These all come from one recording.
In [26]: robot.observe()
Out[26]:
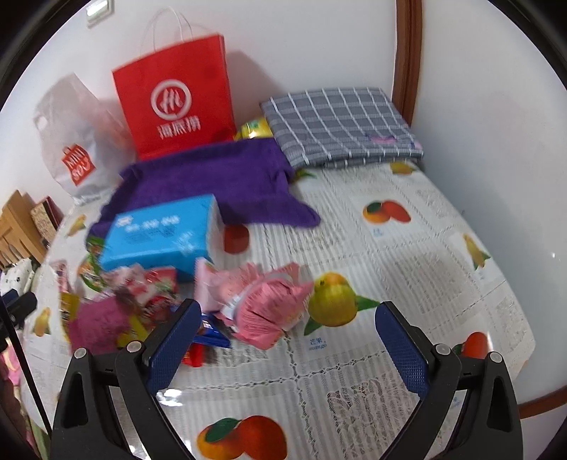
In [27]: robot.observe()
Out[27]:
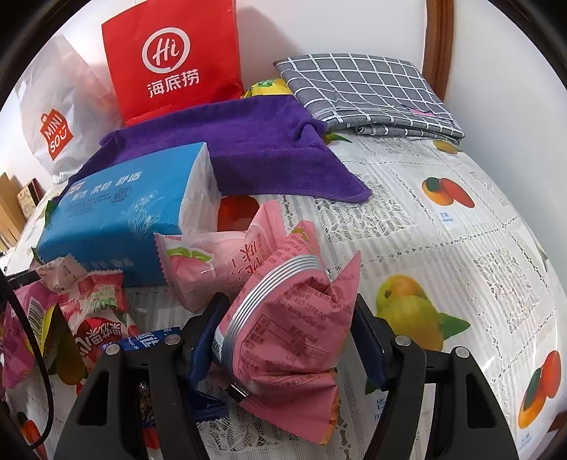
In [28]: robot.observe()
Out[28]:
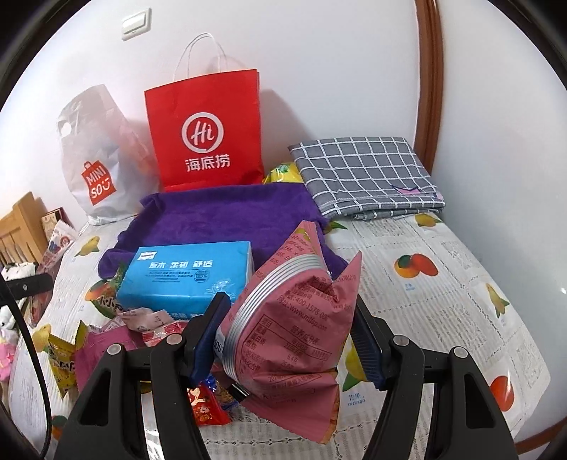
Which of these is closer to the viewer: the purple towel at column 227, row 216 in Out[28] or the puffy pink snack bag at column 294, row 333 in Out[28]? The puffy pink snack bag
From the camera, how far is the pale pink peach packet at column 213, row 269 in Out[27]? 91mm
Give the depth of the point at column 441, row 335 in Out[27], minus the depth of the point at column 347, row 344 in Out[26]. -84mm
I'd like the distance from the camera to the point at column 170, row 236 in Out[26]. 206mm
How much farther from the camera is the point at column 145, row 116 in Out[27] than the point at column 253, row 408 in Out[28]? 208mm
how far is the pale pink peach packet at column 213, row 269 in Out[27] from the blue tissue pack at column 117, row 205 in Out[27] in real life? 74mm
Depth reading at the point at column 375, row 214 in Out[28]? 381mm
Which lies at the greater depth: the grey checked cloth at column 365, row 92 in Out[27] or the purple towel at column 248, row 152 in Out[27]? The grey checked cloth
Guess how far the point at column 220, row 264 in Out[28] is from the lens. 216mm
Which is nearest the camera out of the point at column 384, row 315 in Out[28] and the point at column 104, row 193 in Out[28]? The point at column 384, row 315 in Out[28]
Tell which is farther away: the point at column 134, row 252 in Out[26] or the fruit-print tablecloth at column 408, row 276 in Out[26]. The fruit-print tablecloth at column 408, row 276 in Out[26]
